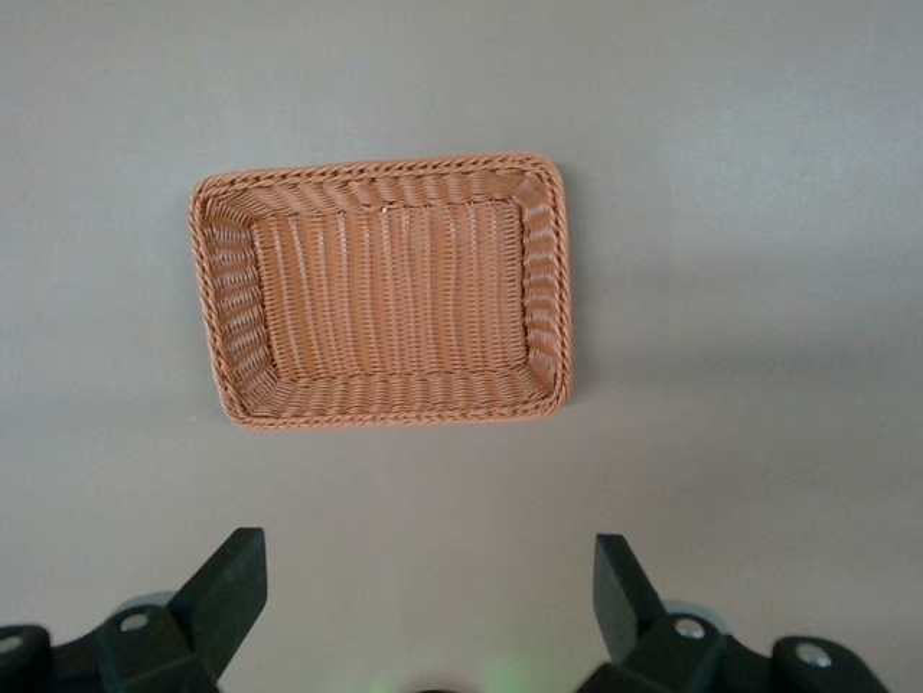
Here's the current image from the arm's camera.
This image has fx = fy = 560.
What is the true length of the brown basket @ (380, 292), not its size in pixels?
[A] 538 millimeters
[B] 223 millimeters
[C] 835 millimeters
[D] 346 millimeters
D
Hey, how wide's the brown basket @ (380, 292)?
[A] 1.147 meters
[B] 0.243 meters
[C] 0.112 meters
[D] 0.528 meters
B
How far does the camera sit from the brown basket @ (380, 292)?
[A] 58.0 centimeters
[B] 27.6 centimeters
A
